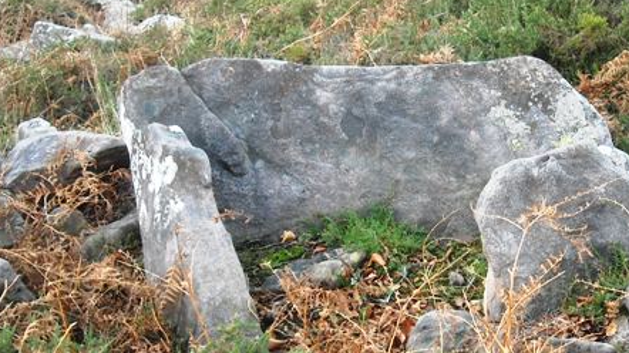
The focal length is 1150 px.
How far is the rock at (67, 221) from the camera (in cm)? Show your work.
Endpoints: (49, 212), (88, 229)
Actual size ≈ 17.7 cm
Size in the image = √((88 - 49)² + (229 - 212)²) = 43 px
Distance = focal length · actual size / size in the image = 1150 · 17.7 / 43 = 473.4 cm
